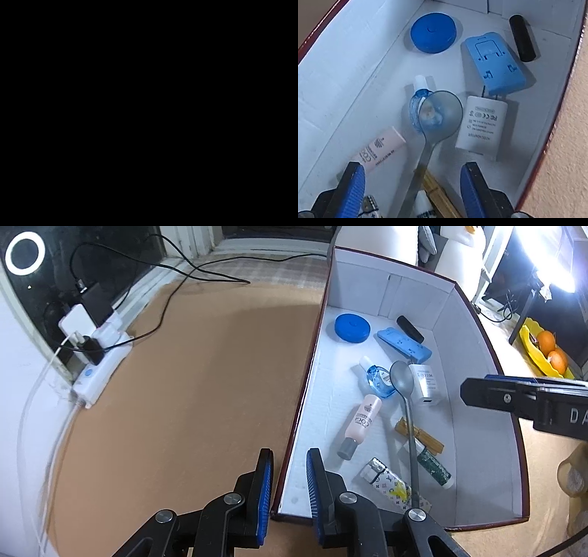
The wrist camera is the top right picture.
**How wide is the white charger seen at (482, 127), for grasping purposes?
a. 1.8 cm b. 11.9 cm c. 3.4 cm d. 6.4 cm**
c

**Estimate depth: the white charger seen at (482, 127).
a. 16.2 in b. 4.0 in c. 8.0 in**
c

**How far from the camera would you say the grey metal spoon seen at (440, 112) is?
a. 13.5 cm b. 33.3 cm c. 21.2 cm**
c

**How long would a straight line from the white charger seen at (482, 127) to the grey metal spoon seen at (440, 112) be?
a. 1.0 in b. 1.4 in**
b

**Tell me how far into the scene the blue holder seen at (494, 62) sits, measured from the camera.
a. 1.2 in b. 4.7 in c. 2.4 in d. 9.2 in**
d

